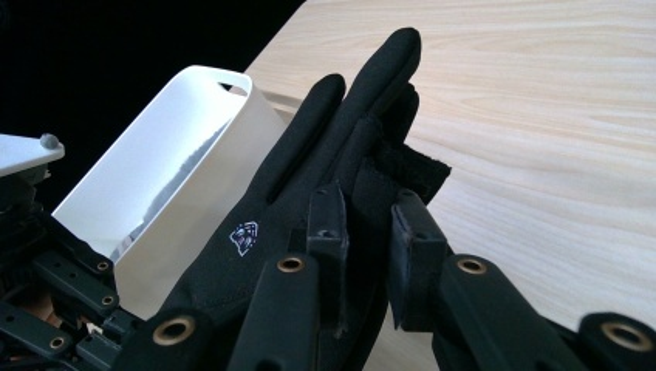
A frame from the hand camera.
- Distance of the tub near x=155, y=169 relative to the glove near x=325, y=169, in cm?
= 41.6
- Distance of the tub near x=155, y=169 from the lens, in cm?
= 45.8
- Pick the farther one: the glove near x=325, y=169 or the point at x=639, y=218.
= point at x=639, y=218
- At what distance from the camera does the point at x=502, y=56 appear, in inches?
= 12.4
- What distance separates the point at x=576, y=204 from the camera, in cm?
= 21.8
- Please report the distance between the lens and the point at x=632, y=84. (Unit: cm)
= 24.1
